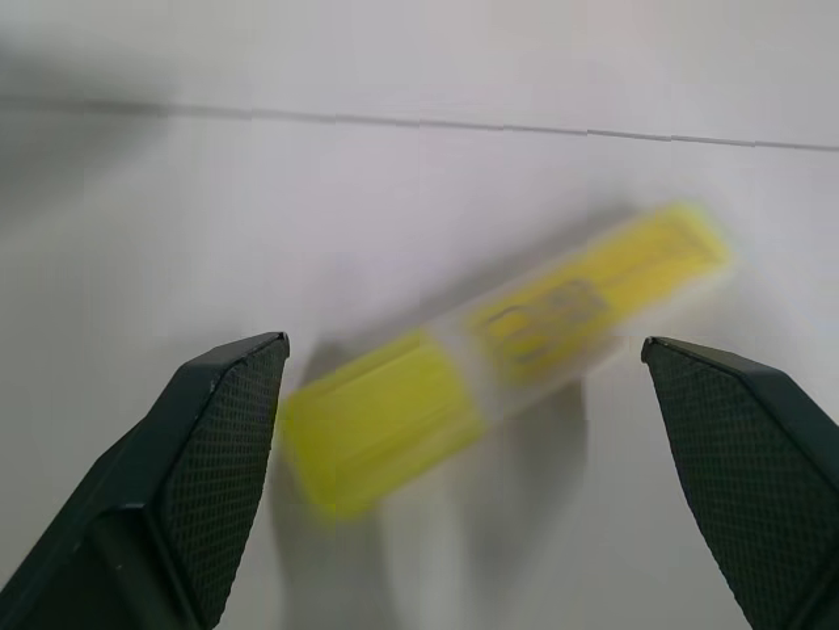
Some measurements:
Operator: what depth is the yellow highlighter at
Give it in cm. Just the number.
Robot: 10
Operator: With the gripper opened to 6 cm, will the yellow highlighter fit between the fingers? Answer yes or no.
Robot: Yes
